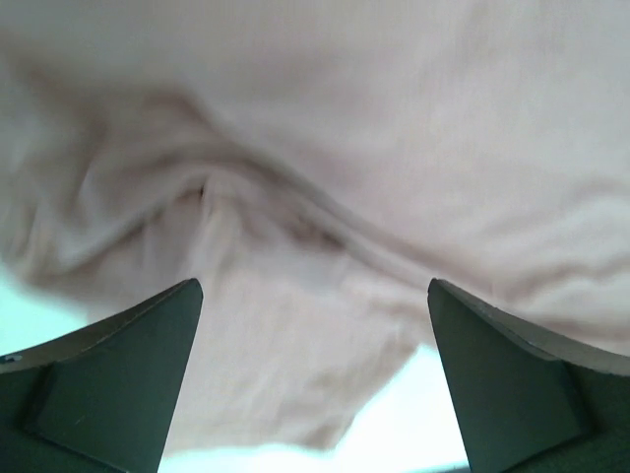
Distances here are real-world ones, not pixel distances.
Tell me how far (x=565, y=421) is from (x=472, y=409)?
0.043 meters

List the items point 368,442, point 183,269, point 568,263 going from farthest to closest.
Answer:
point 368,442 > point 568,263 > point 183,269

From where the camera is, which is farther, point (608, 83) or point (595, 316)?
point (595, 316)

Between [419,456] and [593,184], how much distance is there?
260mm

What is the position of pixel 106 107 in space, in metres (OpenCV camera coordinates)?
(-0.080, -0.054, 0.151)

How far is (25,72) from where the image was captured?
0.457ft

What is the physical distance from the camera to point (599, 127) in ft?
0.617

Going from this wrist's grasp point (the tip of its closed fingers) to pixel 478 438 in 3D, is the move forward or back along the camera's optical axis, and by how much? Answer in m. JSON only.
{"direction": "back", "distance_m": 0.046}

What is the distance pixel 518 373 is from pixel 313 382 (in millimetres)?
194

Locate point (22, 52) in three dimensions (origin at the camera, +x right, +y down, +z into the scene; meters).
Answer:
(-0.102, -0.069, 0.136)

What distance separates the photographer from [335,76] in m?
0.160

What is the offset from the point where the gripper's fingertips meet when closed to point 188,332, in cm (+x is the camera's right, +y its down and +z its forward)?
(-4.2, 1.4, -1.3)

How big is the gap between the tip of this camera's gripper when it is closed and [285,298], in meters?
0.071

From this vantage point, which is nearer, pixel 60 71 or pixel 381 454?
pixel 60 71

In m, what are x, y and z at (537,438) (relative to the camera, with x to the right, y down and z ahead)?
(0.045, 0.038, 0.075)

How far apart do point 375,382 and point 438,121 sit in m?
0.182

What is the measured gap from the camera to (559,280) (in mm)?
248

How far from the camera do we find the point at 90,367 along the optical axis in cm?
7.9

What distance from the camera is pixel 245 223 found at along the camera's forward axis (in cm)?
18.8

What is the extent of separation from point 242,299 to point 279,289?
0.021m

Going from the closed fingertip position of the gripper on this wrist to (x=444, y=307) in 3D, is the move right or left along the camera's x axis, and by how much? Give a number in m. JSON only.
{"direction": "right", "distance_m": 0.047}

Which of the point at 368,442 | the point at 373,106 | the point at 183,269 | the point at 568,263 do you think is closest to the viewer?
the point at 373,106

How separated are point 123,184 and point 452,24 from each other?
155mm

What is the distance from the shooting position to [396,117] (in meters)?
0.174

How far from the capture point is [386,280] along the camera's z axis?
22.5 cm

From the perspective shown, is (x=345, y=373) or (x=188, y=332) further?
(x=345, y=373)

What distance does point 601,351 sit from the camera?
0.251 ft
